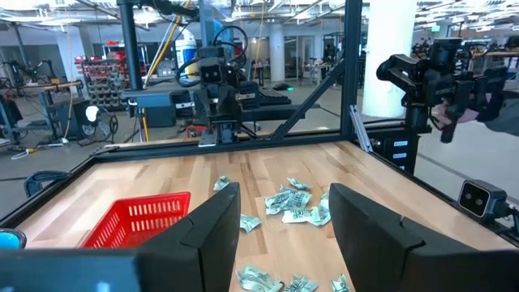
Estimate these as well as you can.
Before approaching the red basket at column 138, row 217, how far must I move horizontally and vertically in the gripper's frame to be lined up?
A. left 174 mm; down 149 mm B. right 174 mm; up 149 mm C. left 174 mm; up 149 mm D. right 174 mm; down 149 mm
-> A.
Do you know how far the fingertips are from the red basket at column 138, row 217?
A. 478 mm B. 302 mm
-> B.
